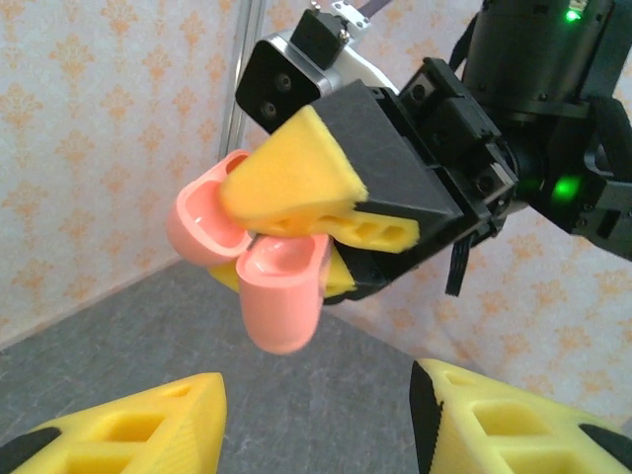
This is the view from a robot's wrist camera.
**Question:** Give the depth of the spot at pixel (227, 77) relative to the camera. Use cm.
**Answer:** 78.3

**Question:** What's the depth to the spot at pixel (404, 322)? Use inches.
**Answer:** 32.6

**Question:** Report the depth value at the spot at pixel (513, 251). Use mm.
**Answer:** 689

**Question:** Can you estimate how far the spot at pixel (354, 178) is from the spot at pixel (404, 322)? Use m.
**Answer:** 0.771

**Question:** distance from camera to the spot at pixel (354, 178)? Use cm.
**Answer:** 10.7

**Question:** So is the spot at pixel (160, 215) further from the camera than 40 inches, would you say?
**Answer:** No.

